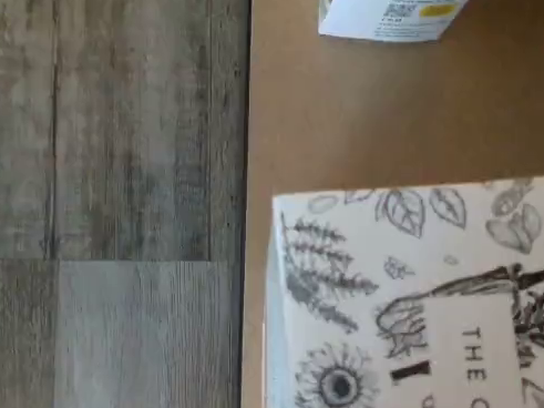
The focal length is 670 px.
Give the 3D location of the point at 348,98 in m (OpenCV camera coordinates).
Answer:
(0.036, -0.050, 0.319)

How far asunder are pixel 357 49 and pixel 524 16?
3.32 inches

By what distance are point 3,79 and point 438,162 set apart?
243mm

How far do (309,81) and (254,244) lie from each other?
82 mm

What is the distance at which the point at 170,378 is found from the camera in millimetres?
360

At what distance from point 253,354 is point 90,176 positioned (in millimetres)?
148

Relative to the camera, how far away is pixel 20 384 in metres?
0.353

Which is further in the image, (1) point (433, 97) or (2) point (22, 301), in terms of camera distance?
(2) point (22, 301)

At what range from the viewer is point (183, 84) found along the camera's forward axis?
390 millimetres

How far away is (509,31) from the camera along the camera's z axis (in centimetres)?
33.0

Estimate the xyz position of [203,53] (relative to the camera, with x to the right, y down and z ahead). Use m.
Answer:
(-0.040, -0.087, 0.395)

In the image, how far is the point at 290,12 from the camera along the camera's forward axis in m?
0.325

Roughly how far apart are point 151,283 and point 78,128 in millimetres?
97

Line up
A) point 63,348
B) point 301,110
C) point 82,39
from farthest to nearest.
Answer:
1. point 82,39
2. point 63,348
3. point 301,110

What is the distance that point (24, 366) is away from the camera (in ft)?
1.163

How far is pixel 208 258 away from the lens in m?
0.374

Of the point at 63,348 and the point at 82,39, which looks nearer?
the point at 63,348

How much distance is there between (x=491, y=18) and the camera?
0.331 meters

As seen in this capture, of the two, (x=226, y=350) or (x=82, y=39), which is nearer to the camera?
(x=226, y=350)

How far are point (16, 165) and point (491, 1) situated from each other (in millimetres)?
263

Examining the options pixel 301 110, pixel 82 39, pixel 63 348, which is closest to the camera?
pixel 301 110

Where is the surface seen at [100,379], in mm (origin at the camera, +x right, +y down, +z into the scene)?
(-93, 95, 357)

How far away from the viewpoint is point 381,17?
298mm
